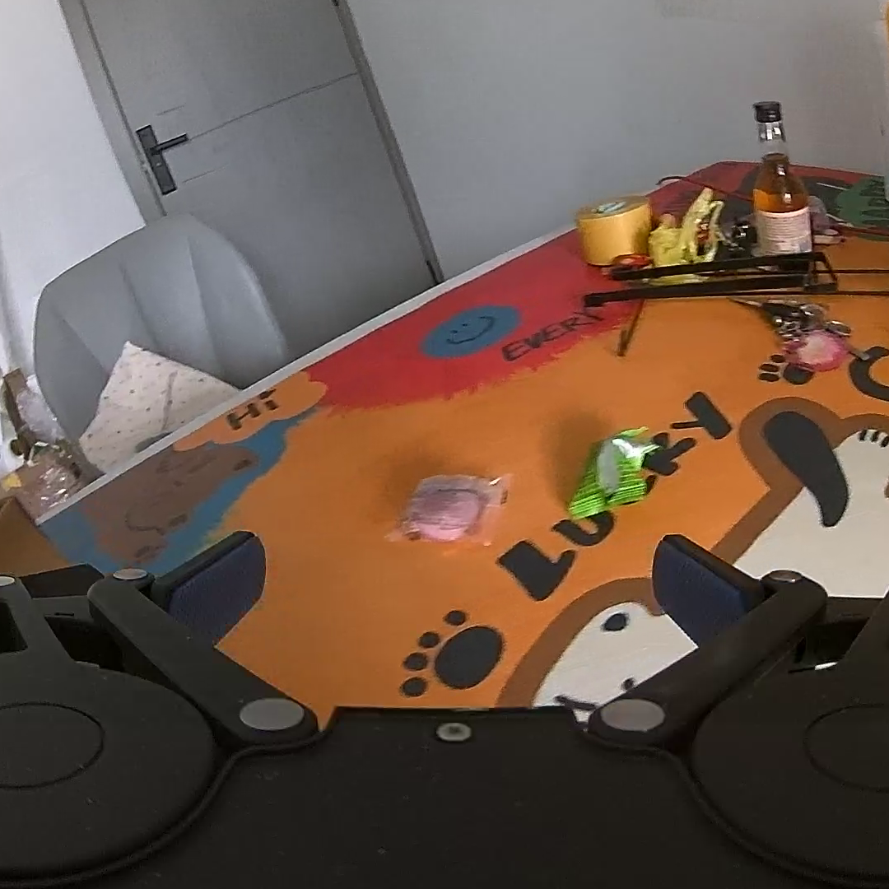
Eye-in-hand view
How wide does the hand have to open to take the pink-wrapped snack at pixel (447, 506)?
Approximately 2 in.
What's the depth to the green snack packet at pixel (612, 480)?
It's 12 in away.
Depth of the pink-wrapped snack at pixel (447, 506) from the viewer?
Roughly 13 in.
